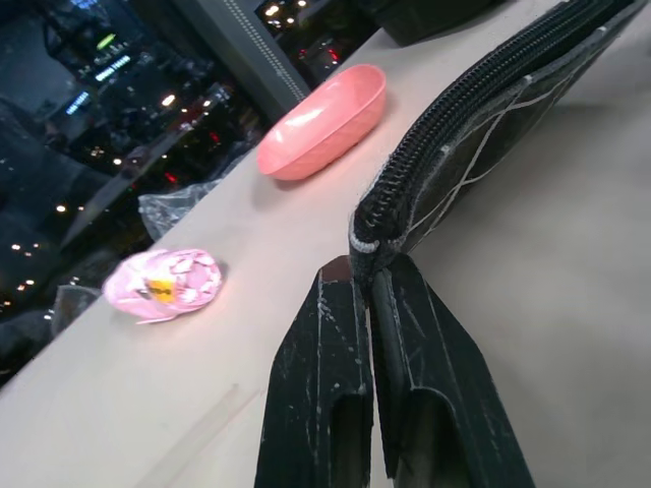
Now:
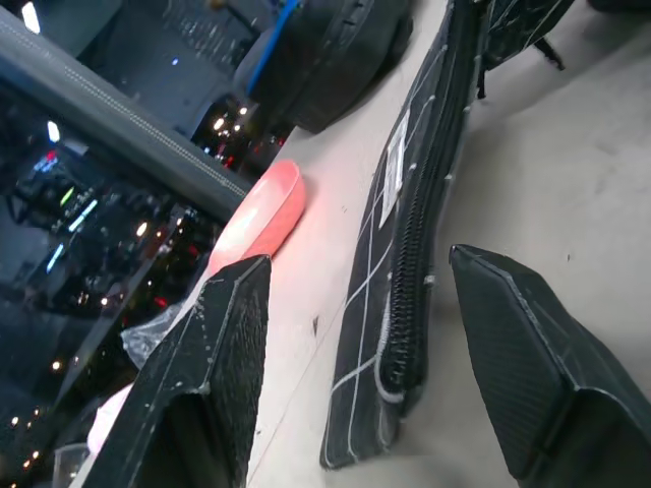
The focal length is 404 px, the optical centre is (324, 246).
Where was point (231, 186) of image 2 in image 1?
[286, 79]
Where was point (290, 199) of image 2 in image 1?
[369, 109]
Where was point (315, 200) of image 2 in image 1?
[391, 118]
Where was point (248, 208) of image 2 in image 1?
[312, 107]
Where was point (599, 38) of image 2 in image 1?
out of view
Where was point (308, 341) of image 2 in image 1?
hidden
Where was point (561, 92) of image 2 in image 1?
out of view
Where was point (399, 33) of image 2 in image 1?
out of view
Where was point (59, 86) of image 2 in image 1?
out of view
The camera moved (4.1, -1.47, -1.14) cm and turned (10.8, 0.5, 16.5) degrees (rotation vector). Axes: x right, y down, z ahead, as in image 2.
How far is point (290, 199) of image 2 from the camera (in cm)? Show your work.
Match in image 1: (369, 109)
Lens distortion: small
Corrected for the turn = (369, 109) rotated by (-10.8, -0.5, -16.5) degrees = (335, 183)
Shift in x = 335 - 290 = 45 px
Pixels from centre = 335 - 324 = 11 px
Depth = (focal length * move right - pixels from centre * move ahead) / shift = (404 * 4.1 - 11 * (-1.14)) / 45 = (1656.4 - (-12.54)) / 45 = 1668.94 / 45 = 37.1 cm
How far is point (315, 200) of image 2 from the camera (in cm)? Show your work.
Match in image 1: (391, 118)
Lens distortion: small
Corrected for the turn = (391, 118) rotated by (-10.8, -0.5, -16.5) degrees = (358, 185)
Shift in x = 358 - 315 = 43 px
Pixels from centre = 358 - 324 = 34 px
Depth = (focal length * move right - pixels from centre * move ahead) / shift = (404 * 4.1 - 34 * (-1.14)) / 43 = (1656.4 - (-38.76)) / 43 = 1695.16 / 43 = 39.4 cm
